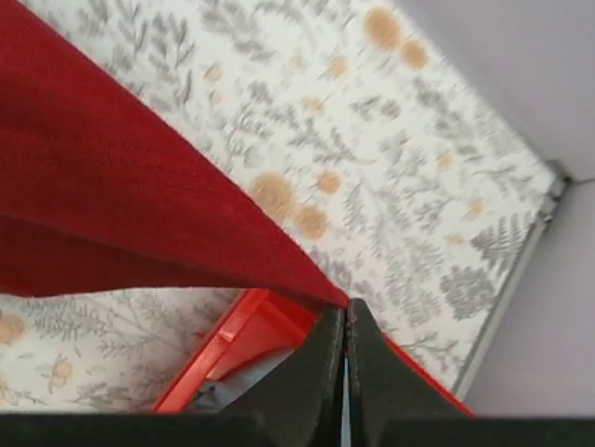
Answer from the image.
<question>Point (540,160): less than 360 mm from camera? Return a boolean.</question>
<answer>false</answer>
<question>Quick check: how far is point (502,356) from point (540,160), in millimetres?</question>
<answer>Roughly 217 mm.</answer>
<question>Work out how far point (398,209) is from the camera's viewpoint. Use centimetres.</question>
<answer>Around 54.5 cm.</answer>
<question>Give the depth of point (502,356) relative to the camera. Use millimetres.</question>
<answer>Around 586 mm.</answer>
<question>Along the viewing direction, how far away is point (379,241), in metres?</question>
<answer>Approximately 0.531 m.</answer>
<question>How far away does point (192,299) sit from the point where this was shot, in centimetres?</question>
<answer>Close to 45.5 cm.</answer>
